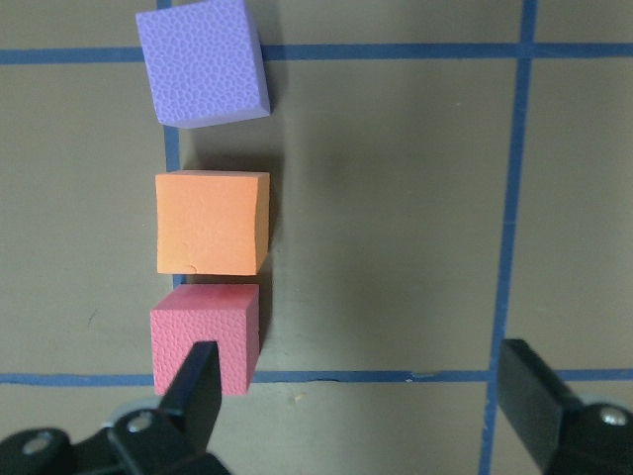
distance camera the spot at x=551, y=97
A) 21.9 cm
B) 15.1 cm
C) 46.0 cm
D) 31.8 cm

D)

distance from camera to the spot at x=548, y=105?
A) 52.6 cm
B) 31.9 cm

B)

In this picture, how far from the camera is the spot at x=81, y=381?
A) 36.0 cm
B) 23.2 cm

A)

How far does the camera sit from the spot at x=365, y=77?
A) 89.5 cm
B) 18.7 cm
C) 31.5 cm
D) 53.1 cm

C)

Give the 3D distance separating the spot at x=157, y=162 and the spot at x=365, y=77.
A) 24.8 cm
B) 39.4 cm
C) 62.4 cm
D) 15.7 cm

D)

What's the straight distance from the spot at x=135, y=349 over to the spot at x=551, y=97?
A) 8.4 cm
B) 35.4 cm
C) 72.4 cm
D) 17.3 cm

B)

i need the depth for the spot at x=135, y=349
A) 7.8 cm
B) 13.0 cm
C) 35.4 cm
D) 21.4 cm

C)

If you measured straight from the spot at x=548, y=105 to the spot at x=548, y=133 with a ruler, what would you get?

1.9 cm

